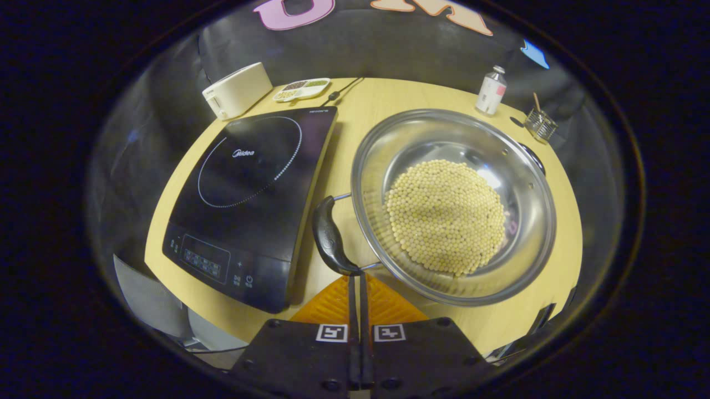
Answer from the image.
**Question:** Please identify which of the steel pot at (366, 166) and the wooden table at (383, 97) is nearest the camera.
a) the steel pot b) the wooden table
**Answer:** a

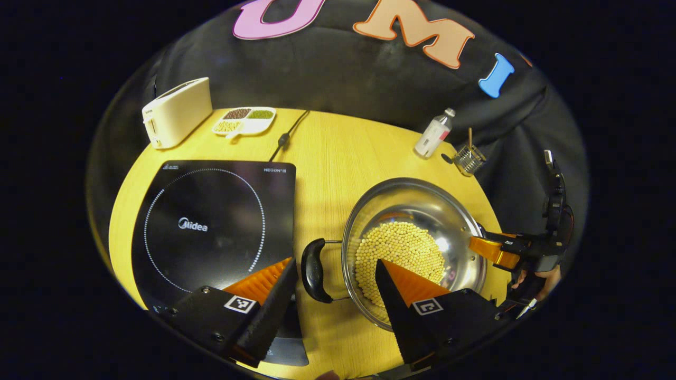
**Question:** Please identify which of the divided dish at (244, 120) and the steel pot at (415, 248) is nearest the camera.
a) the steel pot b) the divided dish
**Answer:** a

